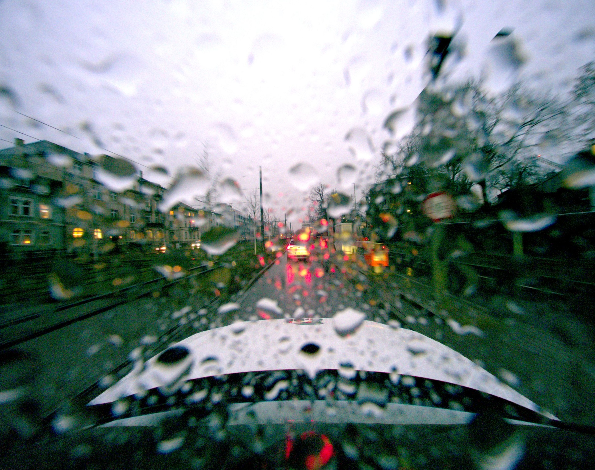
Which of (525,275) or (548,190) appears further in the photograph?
(548,190)

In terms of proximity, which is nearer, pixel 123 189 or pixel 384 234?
pixel 384 234

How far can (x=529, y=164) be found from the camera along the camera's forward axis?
55.2 ft

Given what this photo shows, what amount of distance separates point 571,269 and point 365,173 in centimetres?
924

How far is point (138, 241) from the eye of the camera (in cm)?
4760

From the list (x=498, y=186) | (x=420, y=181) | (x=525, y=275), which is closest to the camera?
(x=420, y=181)

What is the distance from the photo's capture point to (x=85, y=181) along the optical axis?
129 feet

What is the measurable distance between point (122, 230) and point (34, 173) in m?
15.4

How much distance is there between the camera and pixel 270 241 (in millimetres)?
29421

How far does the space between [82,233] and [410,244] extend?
53.1m

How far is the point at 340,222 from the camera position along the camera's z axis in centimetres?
1267

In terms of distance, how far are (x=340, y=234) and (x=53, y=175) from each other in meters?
48.8

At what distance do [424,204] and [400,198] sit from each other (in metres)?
0.55

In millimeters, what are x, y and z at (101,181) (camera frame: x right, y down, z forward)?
(-37823, -9640, 41962)

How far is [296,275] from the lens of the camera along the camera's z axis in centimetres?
1425

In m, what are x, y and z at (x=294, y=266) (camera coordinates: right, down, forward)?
(-0.47, 2.09, 14.37)

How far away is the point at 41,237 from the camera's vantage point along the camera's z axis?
3244cm

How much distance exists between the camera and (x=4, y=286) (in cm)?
950

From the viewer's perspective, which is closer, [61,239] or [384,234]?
[384,234]

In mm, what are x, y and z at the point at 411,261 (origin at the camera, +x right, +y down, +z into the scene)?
(2067, 512, 4202)

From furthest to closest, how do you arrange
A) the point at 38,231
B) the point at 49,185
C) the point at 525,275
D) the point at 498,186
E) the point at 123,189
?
1. the point at 498,186
2. the point at 123,189
3. the point at 49,185
4. the point at 38,231
5. the point at 525,275

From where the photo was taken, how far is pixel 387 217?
4448 mm

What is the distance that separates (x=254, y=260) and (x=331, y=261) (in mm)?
5081
